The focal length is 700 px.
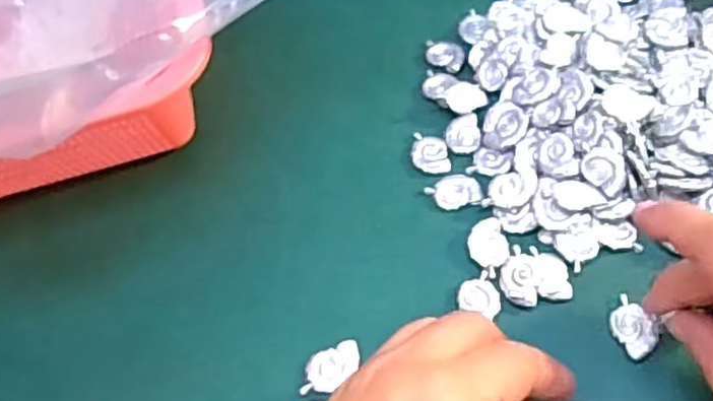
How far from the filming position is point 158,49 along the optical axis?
318 mm

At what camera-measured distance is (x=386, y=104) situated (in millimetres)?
384

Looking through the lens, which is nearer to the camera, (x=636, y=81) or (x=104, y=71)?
(x=104, y=71)

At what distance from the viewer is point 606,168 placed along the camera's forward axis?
319 millimetres

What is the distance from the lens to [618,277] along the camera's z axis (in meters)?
0.311

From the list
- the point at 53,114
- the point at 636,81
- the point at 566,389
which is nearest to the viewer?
the point at 566,389

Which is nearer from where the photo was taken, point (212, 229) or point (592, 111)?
point (592, 111)

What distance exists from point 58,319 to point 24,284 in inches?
1.09

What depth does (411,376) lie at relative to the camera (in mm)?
224

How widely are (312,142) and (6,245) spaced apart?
0.528 feet

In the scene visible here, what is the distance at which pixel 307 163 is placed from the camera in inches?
14.65

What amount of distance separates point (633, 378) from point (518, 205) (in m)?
0.091

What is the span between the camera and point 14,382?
13.36 inches

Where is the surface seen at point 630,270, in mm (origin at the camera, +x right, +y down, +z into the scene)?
(125, 32, 312)

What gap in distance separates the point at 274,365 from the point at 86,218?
0.134 metres

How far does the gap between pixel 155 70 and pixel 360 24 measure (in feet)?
0.450

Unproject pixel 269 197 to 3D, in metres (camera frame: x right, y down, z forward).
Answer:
(-0.043, -0.002, 0.366)

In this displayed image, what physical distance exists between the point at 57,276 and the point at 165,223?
5.6 cm

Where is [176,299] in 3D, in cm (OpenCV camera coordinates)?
(-8.4, 4.7, 35.0)

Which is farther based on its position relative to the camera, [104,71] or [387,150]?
[387,150]

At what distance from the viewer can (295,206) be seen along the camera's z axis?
1.186 ft

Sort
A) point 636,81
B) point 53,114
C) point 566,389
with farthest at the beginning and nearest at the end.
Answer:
point 636,81
point 53,114
point 566,389

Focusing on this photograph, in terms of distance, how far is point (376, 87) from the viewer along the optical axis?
15.35 inches
